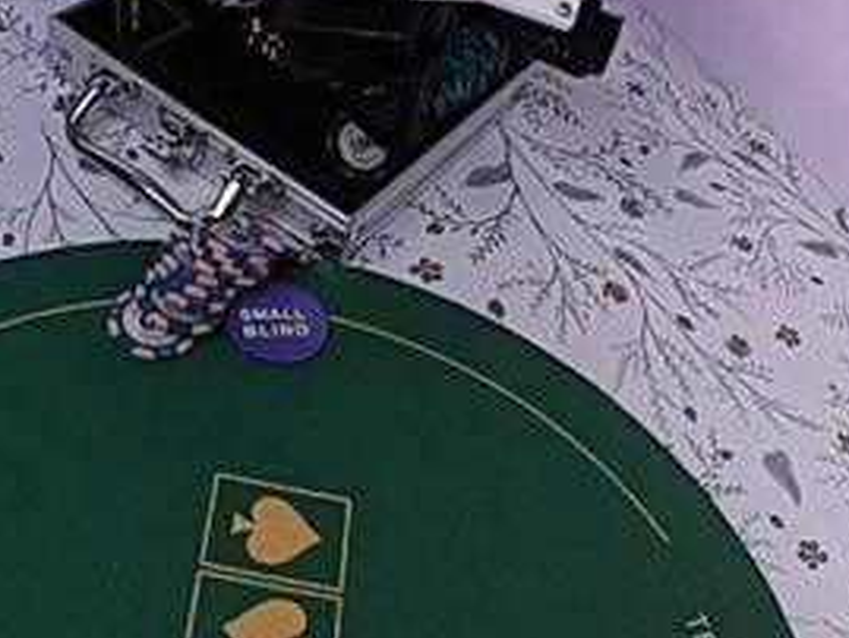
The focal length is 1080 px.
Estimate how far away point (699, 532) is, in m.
0.442
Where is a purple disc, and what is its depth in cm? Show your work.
Pixel: (276, 320)
Endpoints: (249, 293), (314, 358)
Size in the image = sqrt((314 - 249)**2 + (358 - 293)**2) = 92 px
Actual size ~ 4.2 cm
Depth = focal length * actual size / size in the image = 1080 * 4.2 / 92 = 49.3 cm
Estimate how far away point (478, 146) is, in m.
0.611
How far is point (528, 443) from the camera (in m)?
0.462
